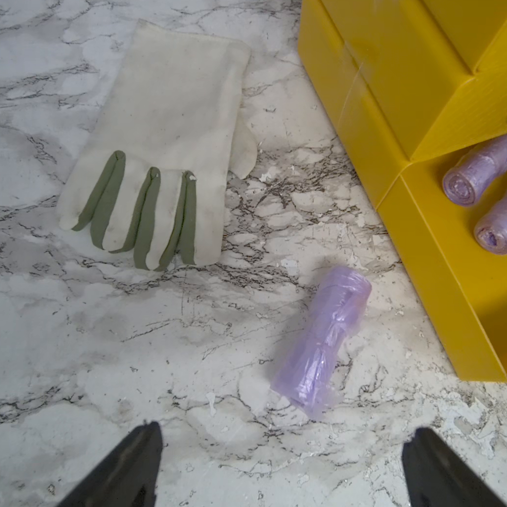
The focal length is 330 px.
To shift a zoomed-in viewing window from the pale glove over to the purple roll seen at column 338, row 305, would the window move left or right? right
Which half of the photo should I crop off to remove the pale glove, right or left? left
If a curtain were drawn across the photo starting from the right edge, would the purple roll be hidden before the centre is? yes
